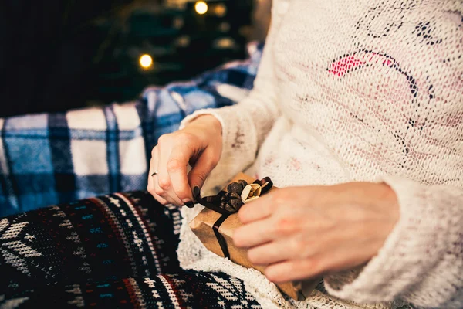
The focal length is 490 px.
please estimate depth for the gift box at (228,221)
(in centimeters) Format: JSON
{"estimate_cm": 44.0}
